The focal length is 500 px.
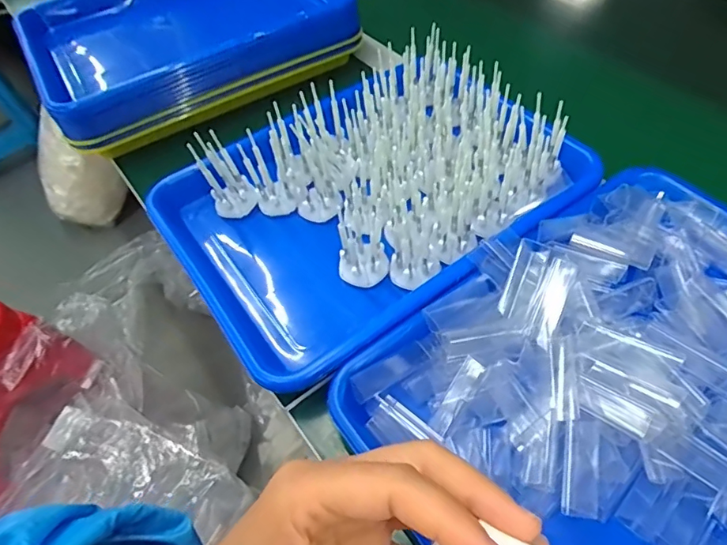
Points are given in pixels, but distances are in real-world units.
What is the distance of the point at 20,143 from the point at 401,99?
1.090 meters

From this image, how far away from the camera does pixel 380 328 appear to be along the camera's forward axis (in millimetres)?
339

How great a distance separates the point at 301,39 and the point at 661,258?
1.344ft

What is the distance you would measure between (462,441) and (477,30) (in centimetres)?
156.8

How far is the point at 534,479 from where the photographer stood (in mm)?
277

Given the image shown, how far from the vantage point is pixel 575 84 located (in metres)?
1.577

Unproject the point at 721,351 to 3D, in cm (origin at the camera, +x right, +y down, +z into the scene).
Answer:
(23.0, 5.1, 30.6)

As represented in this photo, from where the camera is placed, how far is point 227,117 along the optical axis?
533 millimetres

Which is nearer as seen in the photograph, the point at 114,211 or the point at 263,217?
the point at 263,217

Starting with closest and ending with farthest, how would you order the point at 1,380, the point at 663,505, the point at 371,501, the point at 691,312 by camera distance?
the point at 371,501 → the point at 663,505 → the point at 691,312 → the point at 1,380

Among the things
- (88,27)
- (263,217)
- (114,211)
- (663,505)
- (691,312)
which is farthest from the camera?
(114,211)

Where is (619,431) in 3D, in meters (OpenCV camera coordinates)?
(0.145, 0.090, 0.274)

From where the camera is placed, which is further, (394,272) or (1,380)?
(1,380)

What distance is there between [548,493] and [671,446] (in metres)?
0.076

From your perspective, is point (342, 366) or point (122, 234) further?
point (122, 234)

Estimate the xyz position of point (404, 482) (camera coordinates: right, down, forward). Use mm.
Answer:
(15, 73, 172)

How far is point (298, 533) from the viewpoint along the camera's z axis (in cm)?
17.8

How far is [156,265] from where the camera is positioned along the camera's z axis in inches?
41.51

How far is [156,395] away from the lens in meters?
0.841

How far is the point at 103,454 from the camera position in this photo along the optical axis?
72.6cm

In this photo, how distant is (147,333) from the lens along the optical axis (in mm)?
1105

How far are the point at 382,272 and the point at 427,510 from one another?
0.771 feet

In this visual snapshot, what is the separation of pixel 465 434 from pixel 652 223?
0.215 meters
